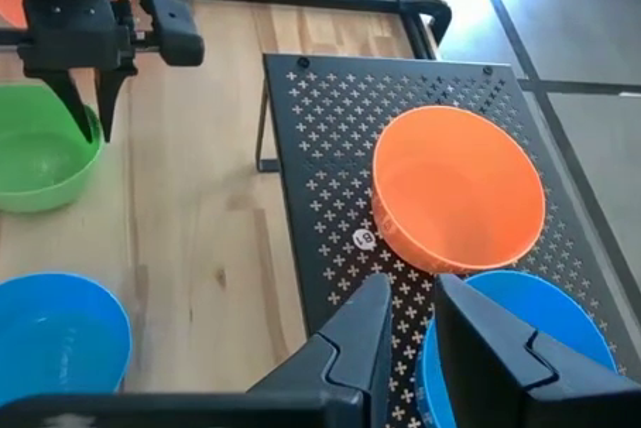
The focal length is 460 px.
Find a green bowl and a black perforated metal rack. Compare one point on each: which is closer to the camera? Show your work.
Green bowl: at (12, 151), depth ≈ 41.5 cm
Black perforated metal rack: at (335, 96), depth ≈ 35.6 cm
Depths: 35.6 < 41.5
Closer to the camera: black perforated metal rack
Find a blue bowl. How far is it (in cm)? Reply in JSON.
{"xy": [37, 338], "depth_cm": 35.5}
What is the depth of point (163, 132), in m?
0.470
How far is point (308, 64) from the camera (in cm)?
36.2
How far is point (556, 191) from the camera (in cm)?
37.8
